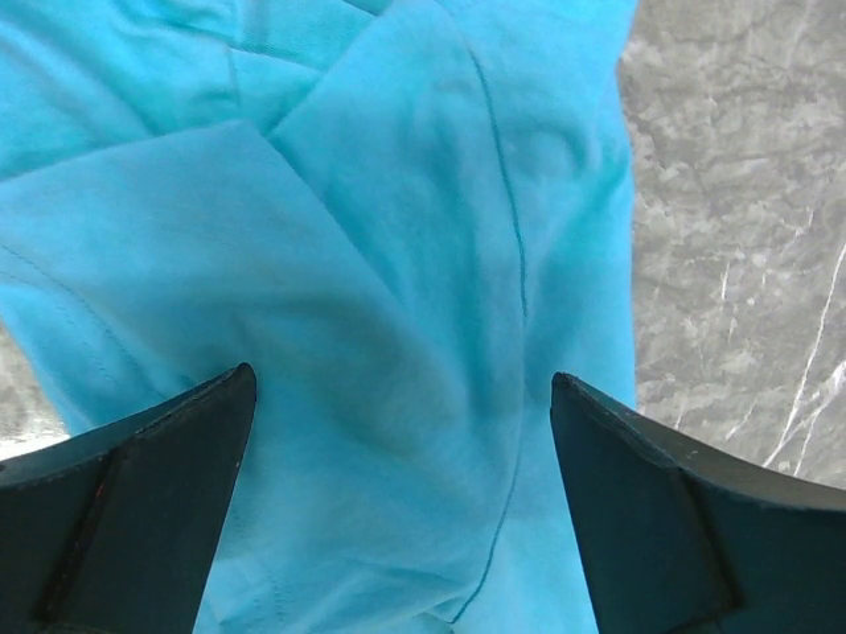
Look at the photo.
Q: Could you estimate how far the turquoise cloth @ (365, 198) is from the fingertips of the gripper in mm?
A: 54
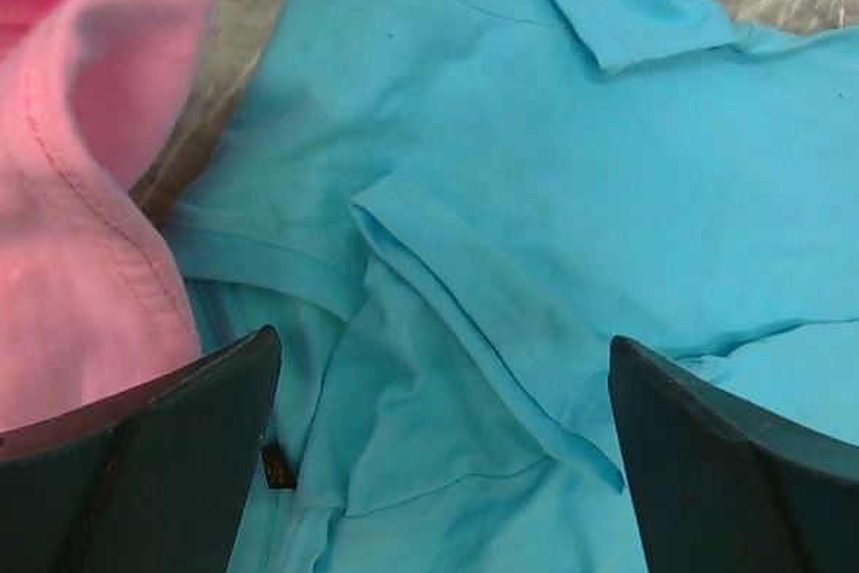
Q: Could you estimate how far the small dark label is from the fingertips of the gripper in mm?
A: 104
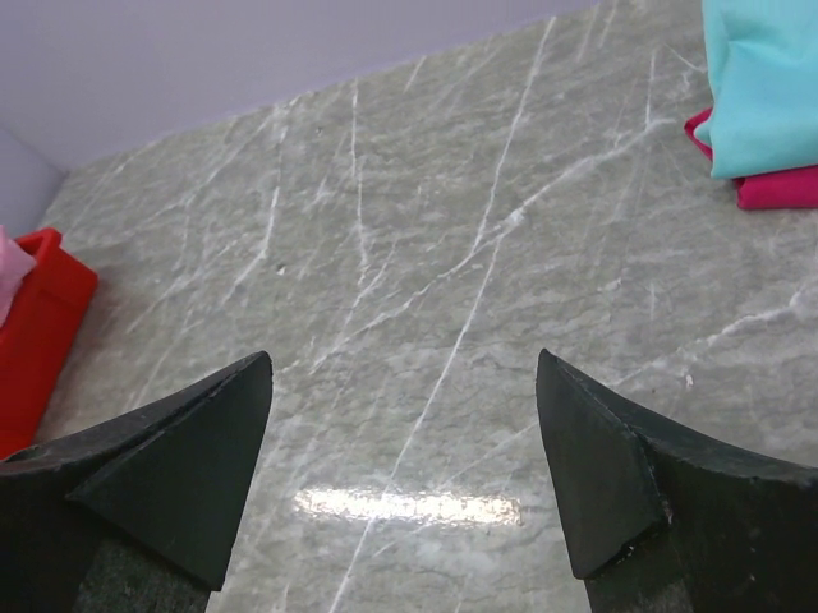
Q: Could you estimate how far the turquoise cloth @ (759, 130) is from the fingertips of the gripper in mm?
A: 307
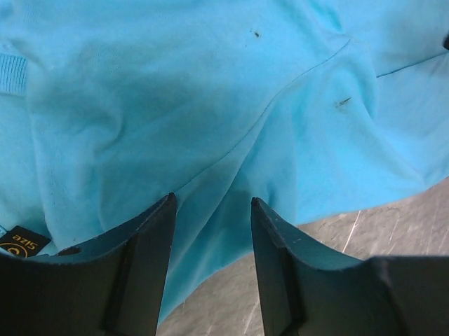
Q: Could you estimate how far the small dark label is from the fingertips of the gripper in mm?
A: 92
